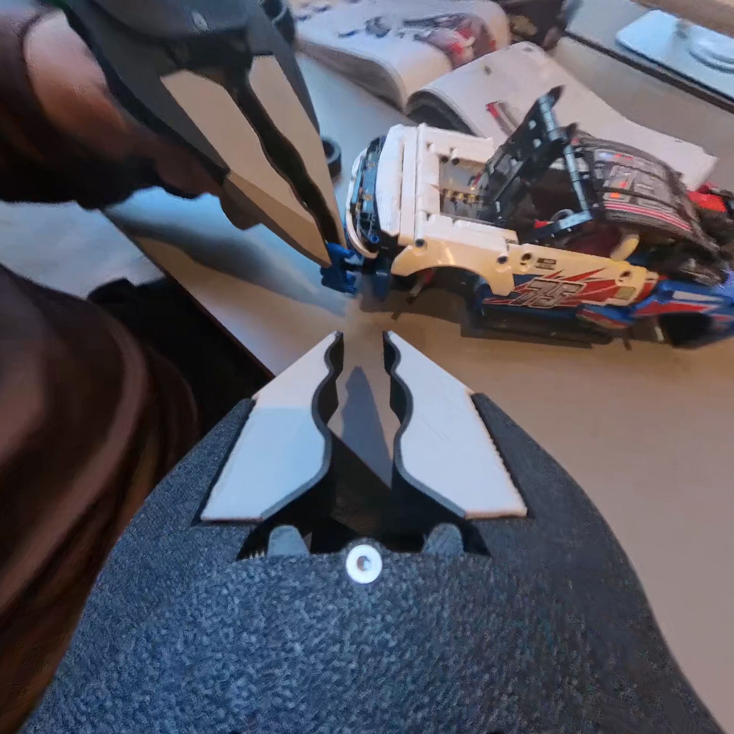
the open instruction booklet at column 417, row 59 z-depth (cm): 31.5
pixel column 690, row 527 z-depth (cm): 18.3
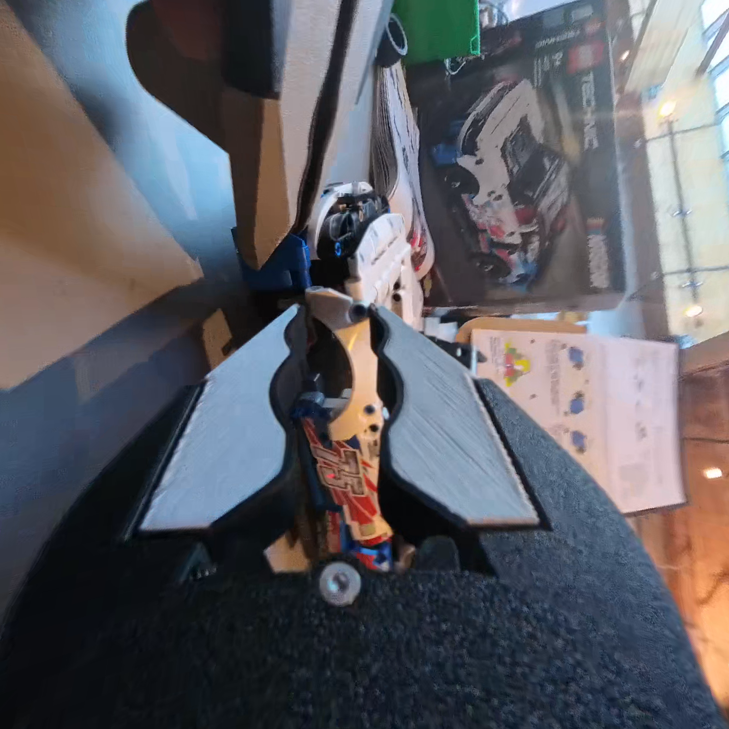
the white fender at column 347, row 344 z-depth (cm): 15.2
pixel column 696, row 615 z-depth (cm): 538.0
